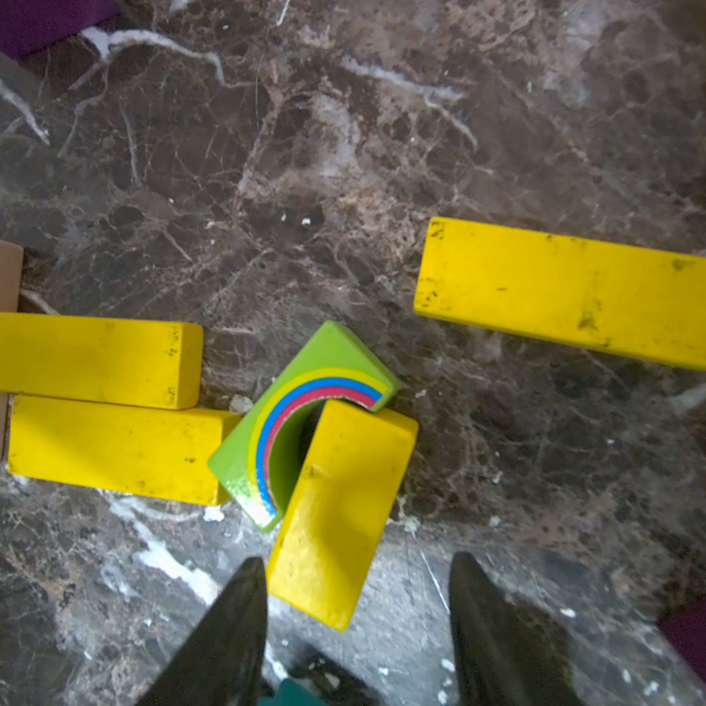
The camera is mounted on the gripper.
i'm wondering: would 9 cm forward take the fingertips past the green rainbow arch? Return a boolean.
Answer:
true
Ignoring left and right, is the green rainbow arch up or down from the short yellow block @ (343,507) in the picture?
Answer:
up
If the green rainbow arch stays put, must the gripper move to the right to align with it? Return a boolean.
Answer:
false
